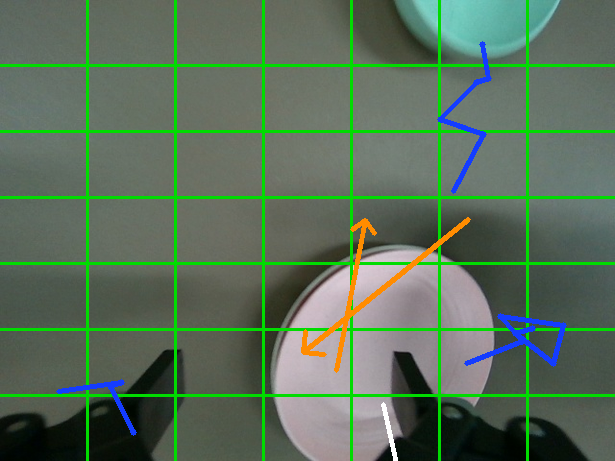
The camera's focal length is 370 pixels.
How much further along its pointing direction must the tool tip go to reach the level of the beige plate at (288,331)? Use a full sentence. Along the tool axis, the beige plate at (288,331) sits beyond the tool tip by 105 millimeters.
